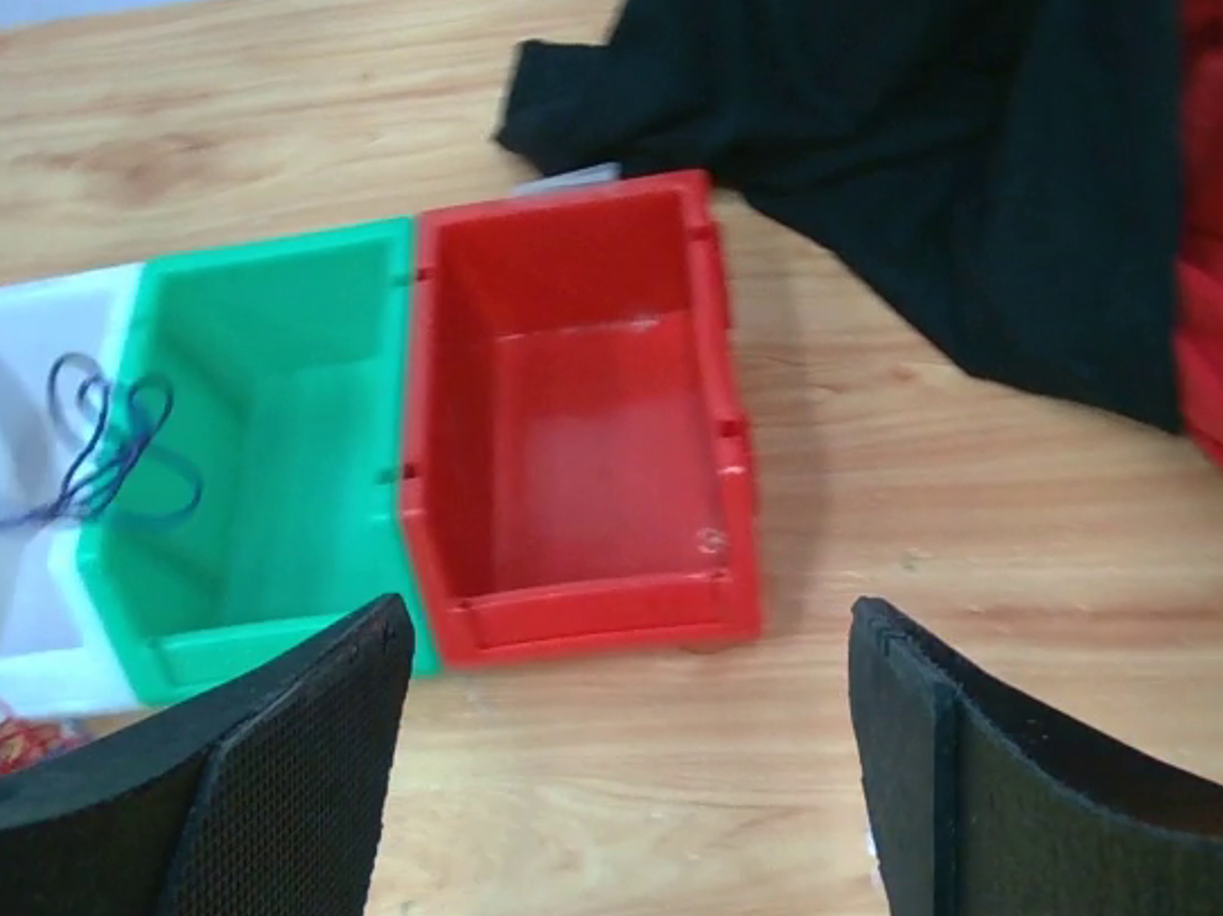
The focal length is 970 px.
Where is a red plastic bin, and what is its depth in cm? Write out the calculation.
Position in the image: (576, 479)
Endpoints: (552, 195), (591, 651)
Apparent size = sqrt((591 - 552)**2 + (651 - 195)**2) = 458 px
Actual size ~ 18.2 cm
Depth = focal length * actual size / apparent size = 970 * 18.2 / 458 = 38.5 cm
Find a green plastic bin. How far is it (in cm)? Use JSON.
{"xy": [269, 321], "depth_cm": 43.5}
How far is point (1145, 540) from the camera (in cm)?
37.2
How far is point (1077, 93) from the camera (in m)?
0.357
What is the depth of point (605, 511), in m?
0.410
